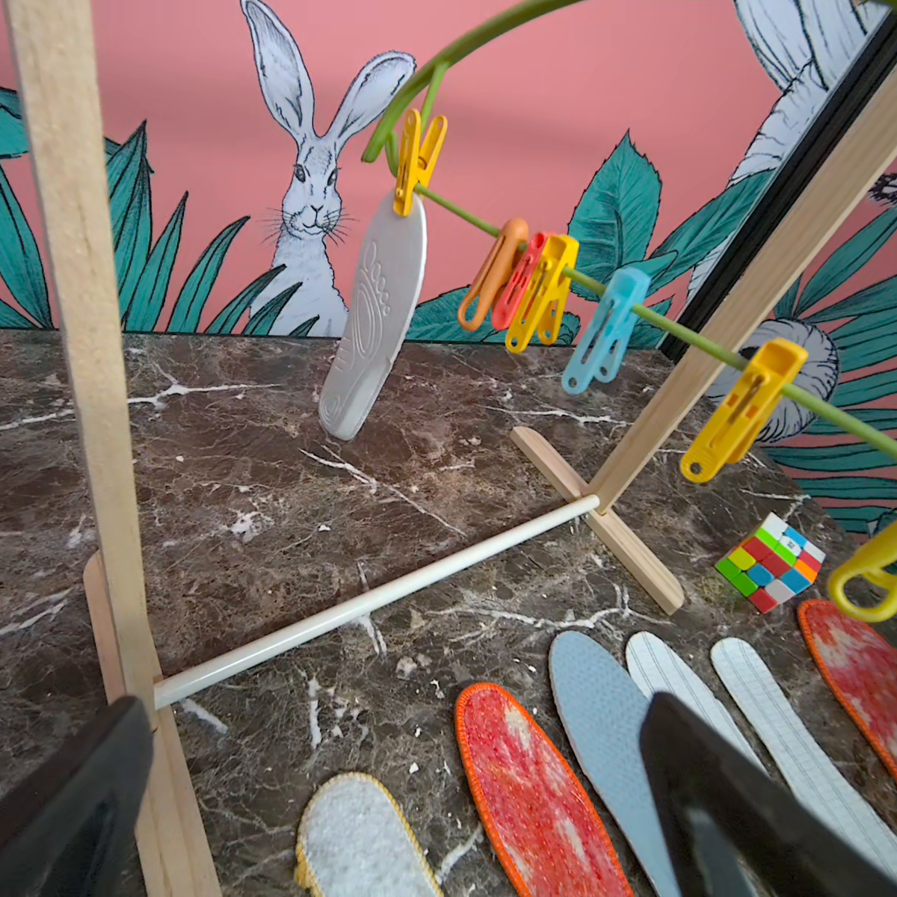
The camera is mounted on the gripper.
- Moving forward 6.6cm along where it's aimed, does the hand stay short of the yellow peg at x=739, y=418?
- Yes.
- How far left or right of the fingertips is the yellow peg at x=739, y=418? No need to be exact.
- 5in right.
